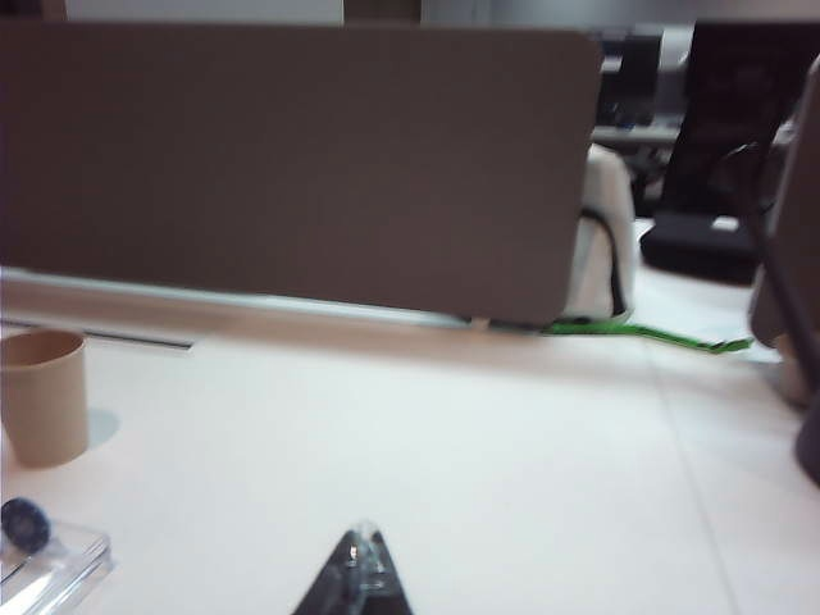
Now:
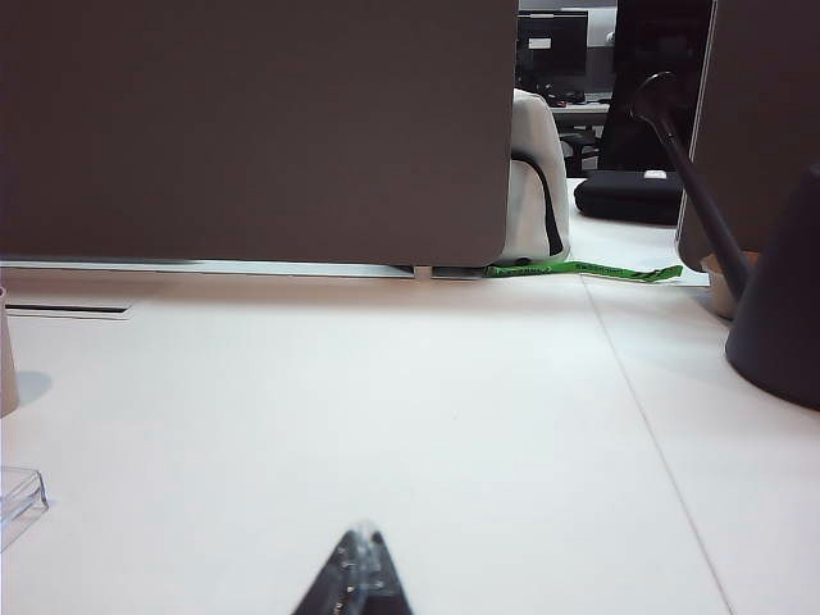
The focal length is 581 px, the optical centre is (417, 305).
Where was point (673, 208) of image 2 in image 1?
[744, 268]
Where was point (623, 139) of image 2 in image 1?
[690, 168]
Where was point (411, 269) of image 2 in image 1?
[469, 320]
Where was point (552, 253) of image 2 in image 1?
[615, 313]
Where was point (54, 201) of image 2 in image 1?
[132, 232]
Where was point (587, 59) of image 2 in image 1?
[658, 81]
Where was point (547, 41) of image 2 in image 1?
[618, 63]
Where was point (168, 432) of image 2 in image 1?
[226, 492]
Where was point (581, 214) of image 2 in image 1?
[644, 262]
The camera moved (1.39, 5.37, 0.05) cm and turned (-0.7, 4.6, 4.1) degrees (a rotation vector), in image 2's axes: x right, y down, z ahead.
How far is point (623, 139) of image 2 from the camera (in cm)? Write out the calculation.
Same point in image 1: (690, 168)
Lens distortion: small
Without the rotation = (690, 168) rotated by (0.7, -4.6, -4.1) degrees = (626, 148)
Parallax in y = 148 - 139 = 9 px, too small to triangulate
Depth ~ 302.7 cm
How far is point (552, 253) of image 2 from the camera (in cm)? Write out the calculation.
Same point in image 1: (615, 313)
Lens distortion: small
Without the rotation = (615, 313) rotated by (0.7, -4.6, -4.1) degrees = (564, 294)
Parallax in y = 294 - 253 = 41 px
Pixels from centre = 294 - 305 = -11 px
Depth = (focal length * move down - pixels from centre * move ahead) / parallax = (581 * 5.37 - (-11) * 0.05) / 41 = (3119.97 - (-0.55)) / 41 = 3120.52 / 41 = 76.1 cm
